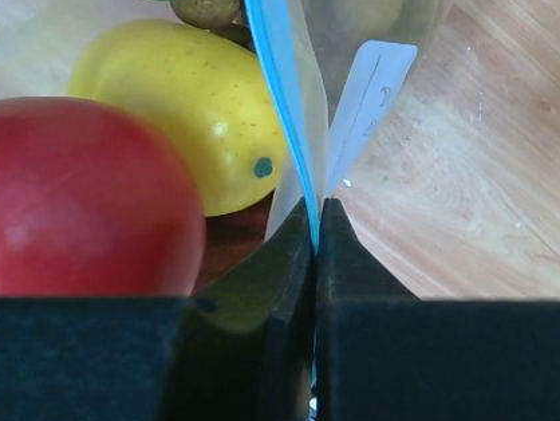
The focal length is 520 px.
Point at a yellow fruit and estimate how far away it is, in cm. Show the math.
Location: (190, 82)
Edge pixels: (112, 30), (278, 178)
Size in pixels = sqrt((278 - 112)^2 + (178 - 30)^2) = 222 px
Real size: about 7.6 cm
Distance = focal length * real size / size in pixels = 520 * 7.6 / 222 = 17.8 cm
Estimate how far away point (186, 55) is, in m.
0.166
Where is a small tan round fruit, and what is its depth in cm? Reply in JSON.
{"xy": [211, 6], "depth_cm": 18.4}
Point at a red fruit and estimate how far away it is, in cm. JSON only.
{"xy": [50, 196], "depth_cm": 11.1}
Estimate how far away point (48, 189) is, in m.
0.112
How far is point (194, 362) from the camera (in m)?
0.036
